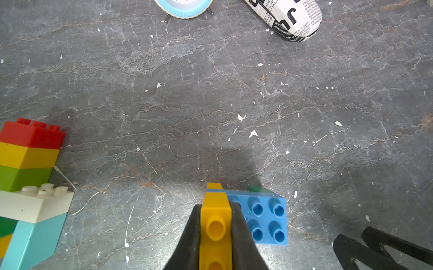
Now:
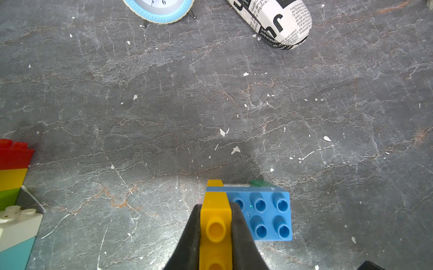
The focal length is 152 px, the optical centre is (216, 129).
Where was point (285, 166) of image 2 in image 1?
[300, 149]
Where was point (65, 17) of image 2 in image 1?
[93, 14]
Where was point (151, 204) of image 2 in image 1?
[175, 183]
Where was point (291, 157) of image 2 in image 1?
[305, 140]
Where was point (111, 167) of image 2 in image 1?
[137, 148]
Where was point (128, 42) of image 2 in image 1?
[151, 36]
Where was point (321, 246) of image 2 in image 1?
[337, 224]
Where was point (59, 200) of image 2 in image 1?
[89, 179]
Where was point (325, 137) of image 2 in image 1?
[336, 122]
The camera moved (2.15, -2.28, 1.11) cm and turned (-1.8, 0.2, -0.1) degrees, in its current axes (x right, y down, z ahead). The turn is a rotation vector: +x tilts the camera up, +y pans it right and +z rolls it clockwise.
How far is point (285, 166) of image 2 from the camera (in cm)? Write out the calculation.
Same point in image 1: (300, 149)
Lens distortion: small
With the camera's turn undone = (300, 149) rotated by (1.8, -0.2, 0.1) degrees = (299, 144)
Disparity in y = 144 − 166 = -22 px
Pixels from centre = 144 − 129 = 15 px
Depth = (focal length × move down − pixels from centre × move ahead) / disparity = (152 × (-2.28) − 15 × 1.11) / (-22) = (-346.56 − 16.65) / (-22) = -363.21 / (-22) = 16.5 cm
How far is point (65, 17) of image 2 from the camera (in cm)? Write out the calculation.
Same point in image 1: (93, 14)
Lens distortion: small, but non-square pixels can throw off triangulation
Depth ≈ 18.7 cm
